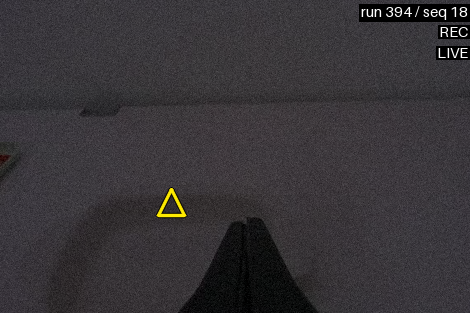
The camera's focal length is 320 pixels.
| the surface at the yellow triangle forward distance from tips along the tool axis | 20 cm |
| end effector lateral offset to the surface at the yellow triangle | left by 8 cm |
